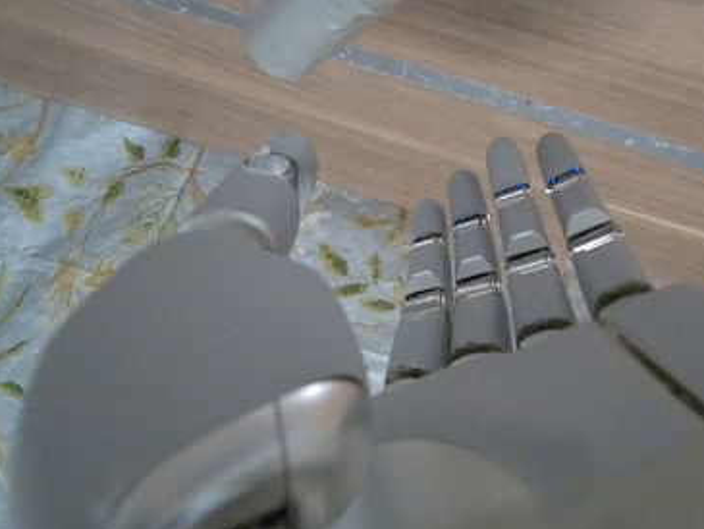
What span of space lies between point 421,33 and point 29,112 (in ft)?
1.893

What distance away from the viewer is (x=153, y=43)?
363mm

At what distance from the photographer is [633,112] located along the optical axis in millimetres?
228

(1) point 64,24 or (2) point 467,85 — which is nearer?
(2) point 467,85

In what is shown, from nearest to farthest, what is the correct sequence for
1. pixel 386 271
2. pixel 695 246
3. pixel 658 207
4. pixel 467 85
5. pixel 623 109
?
1. pixel 623 109
2. pixel 467 85
3. pixel 658 207
4. pixel 695 246
5. pixel 386 271

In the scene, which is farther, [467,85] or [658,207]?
[658,207]

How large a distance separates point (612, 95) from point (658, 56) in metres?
0.036

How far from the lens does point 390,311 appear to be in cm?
47.6

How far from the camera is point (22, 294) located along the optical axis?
1.875 ft

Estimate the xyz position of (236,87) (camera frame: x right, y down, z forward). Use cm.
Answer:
(-9.7, -14.1, 38.6)

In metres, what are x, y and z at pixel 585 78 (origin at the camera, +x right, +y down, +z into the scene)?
(0.130, -0.095, 0.219)

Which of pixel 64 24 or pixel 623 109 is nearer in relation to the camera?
pixel 623 109

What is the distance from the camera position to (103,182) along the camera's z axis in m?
0.583

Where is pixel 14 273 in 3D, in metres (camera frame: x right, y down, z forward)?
(-0.396, 0.008, 0.581)

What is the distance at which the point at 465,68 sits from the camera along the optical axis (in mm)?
250

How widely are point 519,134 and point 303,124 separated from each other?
20.2cm

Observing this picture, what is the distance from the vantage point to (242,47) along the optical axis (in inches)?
12.56

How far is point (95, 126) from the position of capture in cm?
59.2

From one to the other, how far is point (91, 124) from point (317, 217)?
1.028 feet

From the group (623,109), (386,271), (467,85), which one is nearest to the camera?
(623,109)

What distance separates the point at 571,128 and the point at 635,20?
91mm

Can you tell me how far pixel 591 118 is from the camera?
0.247m

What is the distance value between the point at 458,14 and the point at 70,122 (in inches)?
21.98
